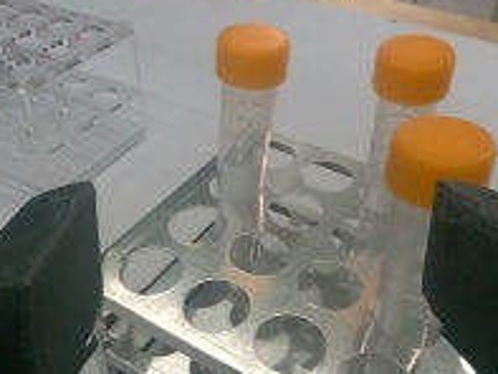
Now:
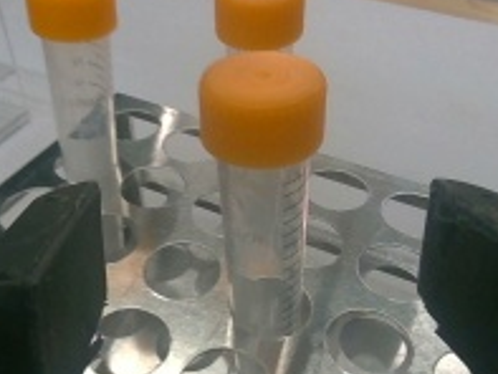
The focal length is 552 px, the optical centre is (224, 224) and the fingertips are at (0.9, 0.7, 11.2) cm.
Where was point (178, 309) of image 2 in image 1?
[330, 317]
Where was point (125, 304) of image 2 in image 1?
[285, 311]
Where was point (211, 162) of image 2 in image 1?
[355, 196]
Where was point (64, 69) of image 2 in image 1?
[228, 107]
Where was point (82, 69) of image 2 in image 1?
[242, 107]
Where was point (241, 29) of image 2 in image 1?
[399, 86]
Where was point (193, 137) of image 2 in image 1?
[327, 170]
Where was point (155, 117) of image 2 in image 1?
[290, 148]
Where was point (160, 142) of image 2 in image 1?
[297, 172]
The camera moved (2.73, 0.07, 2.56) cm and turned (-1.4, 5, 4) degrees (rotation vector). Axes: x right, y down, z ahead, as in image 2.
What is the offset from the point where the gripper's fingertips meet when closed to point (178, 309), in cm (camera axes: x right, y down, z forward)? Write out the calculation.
Same point in image 1: (330, 317)
Lens distortion: small
Without the rotation = (330, 317) rotated by (1.4, -5, -4) degrees = (286, 296)
Disparity in x = 286 - 178 = 108 px
Pixels from centre = 286 - 224 = 62 px
Depth = (focal length × move right - pixels from centre × move ahead) / disparity = (552 × 2.73 - 62 × 2.56) / 108 = (1506.96 - 158.72) / 108 = 1348.24 / 108 = 12.5 cm
Right of the camera = (x - centre x) × depth / focal length = (178 - 224) × 12.5 / 552 = -1.0 cm
Down from the camera = (y - centre y) × depth / focal length = (309 - 224) × 12.5 / 552 = 1.9 cm
Offset = (right, down, depth) - fingertips = (-1.0, 1.9, 12.5) - (0.9, 0.7, 11.2) = (-1.9, 1.2, 1.3) cm
Is that point where the fingertips would close? maybe
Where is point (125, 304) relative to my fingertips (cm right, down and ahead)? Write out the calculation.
Same point in image 1: (285, 311)
Lens distortion: small
Without the rotation = (285, 311) rotated by (1.4, -5, -4) degrees = (242, 294)
Disparity in x = 242 - 125 = 117 px
Pixels from centre = 242 - 224 = 18 px
Depth = (focal length × move right - pixels from centre × move ahead) / disparity = (552 × 2.73 - 18 × 2.56) / 117 = (1506.96 - 46.08) / 117 = 1460.88 / 117 = 12.5 cm
Right of the camera = (x - centre x) × depth / focal length = (125 - 224) × 12.5 / 552 = -2.2 cm
Down from the camera = (y - centre y) × depth / focal length = (304 - 224) × 12.5 / 552 = 1.8 cm
Offset = (right, down, depth) - fingertips = (-2.2, 1.8, 12.5) - (0.9, 0.7, 11.2) = (-3.1, 1.1, 1.3) cm
Is that point where the fingertips would close? maybe
